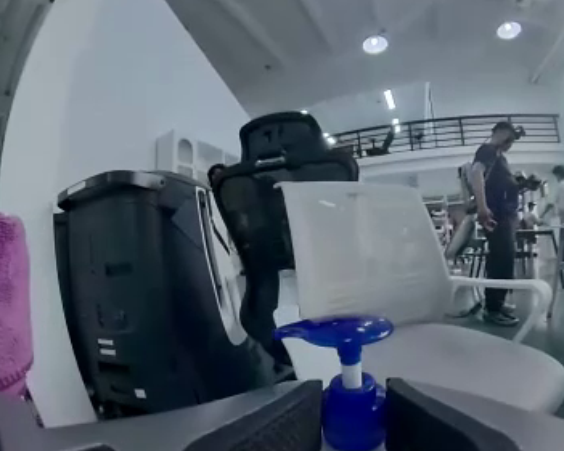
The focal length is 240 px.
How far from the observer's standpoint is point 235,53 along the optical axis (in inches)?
214.76

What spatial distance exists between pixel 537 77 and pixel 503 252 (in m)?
5.800

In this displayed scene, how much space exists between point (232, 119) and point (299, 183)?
3042 millimetres

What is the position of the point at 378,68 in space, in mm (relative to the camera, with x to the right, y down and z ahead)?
(1969, -3703, 4900)

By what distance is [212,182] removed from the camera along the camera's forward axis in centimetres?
89.1

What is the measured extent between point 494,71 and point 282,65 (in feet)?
16.200

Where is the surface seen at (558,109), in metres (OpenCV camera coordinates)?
(5.845, -3.029, 3.054)

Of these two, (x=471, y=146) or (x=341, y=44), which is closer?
(x=471, y=146)

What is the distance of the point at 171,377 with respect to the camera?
0.788m

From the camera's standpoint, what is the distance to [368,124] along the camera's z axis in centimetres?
546.8

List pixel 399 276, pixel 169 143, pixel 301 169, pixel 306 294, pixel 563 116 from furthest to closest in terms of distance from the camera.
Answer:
1. pixel 563 116
2. pixel 169 143
3. pixel 301 169
4. pixel 399 276
5. pixel 306 294

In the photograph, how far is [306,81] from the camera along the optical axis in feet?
18.188

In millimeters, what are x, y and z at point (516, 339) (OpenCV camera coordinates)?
(548, 266, 362)

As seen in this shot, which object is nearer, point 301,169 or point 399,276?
point 399,276

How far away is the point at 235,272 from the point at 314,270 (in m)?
0.801

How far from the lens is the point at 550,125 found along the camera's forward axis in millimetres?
3200

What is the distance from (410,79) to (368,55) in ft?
3.603

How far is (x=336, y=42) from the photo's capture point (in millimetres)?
4908

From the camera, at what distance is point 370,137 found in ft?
17.749

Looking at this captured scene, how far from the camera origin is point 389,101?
5043 mm

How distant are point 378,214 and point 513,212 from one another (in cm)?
146.9

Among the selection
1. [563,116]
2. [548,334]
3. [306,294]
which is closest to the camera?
[306,294]
